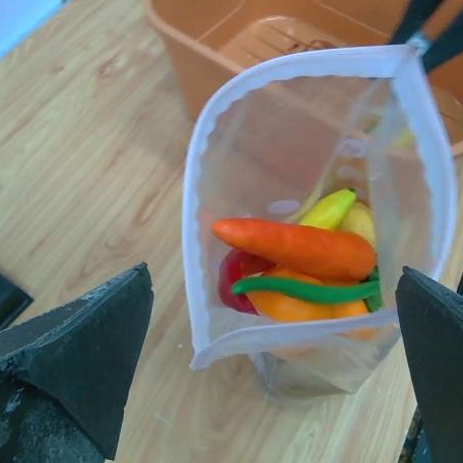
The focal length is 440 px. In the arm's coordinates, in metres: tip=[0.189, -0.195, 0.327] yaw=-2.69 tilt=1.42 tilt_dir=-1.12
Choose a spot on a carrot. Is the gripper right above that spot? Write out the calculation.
Carrot: pixel (328, 254)
Where the gripper would land: (283, 407)
Offset right in the picture ≈ 0.030 m
Offset up in the picture ≈ 0.059 m
Picture right, in the arm's axes = (cos(yaw), sin(yaw)) = (cos(-2.69), sin(-2.69)) = (-0.900, -0.436)
Picture up, in the arm's axes = (-sin(yaw), cos(yaw)) = (0.436, -0.900)
Move = offset right × picture right + offset up × picture up = 0.030 × (-0.900, -0.436) + 0.059 × (0.436, -0.900) = (-0.001, -0.066) m
New position = tip + move = (0.189, -0.195) + (-0.001, -0.066) = (0.188, -0.261) m
Distance to move = √((-0.001)² + (-0.066)²) = 0.066 m
Lined up (within 0.02 m)? 0.066 ≥ 0.02, so no
